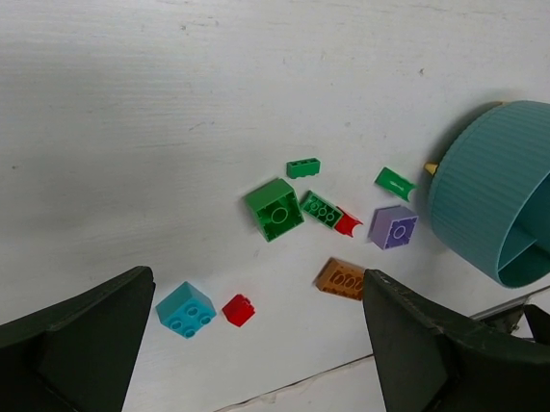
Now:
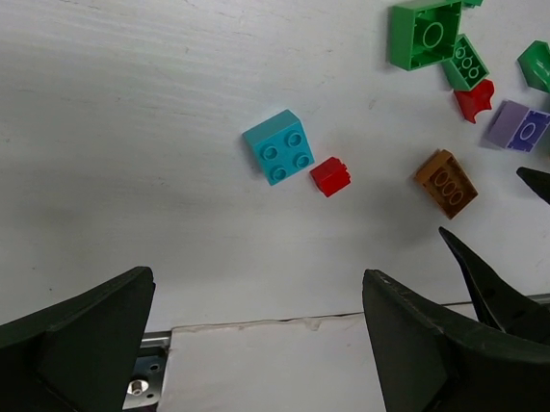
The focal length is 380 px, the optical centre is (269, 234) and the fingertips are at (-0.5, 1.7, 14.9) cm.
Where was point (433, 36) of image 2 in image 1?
[280, 215]
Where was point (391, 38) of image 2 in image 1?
[252, 215]
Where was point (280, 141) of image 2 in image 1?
[182, 314]
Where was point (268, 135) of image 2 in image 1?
[171, 312]
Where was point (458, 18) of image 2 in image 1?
[295, 201]
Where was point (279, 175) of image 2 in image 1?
[190, 334]
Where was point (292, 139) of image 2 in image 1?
[190, 311]
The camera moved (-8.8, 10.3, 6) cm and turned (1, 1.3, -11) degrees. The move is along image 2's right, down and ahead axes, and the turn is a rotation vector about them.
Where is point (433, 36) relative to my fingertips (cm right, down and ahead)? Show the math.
In image 1: (280, 215)
Lens distortion: small
With the camera's turn undone = (280, 215) rotated by (-1, -1.3, 11) degrees = (274, 223)
Disparity in y = 223 - 36 = 187 px
Pixels from centre = 223 - 234 = -11 px
Depth = (focal length * move down - pixels from centre * move ahead) / disparity = (380 * 10.3 - (-11) * 6) / 187 = (3914 - (-66)) / 187 = 3980 / 187 = 21.3 cm
Right of the camera ≈ 9.4 cm
Down from the camera ≈ -11.3 cm
Offset = (right, down, depth) - fingertips = (9.4, -11.3, 21.3) - (-0.5, 1.7, 14.9) = (9.9, -13.0, 6.4) cm
Between the fingers? no
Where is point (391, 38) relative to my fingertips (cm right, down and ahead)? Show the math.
In image 1: (252, 215)
Lens distortion: small
With the camera's turn undone = (252, 215) rotated by (-1, -1.3, 11) degrees = (247, 218)
Disparity in y = 218 - 38 = 180 px
Pixels from centre = 218 - 234 = -16 px
Depth = (focal length * move down - pixels from centre * move ahead) / disparity = (380 * 10.3 - (-16) * 6) / 180 = (3914 - (-96)) / 180 = 4010 / 180 = 22.3 cm
Right of the camera ≈ 7.3 cm
Down from the camera ≈ -11.7 cm
Offset = (right, down, depth) - fingertips = (7.3, -11.7, 22.3) - (-0.5, 1.7, 14.9) = (7.8, -13.4, 7.4) cm
Between the fingers? no
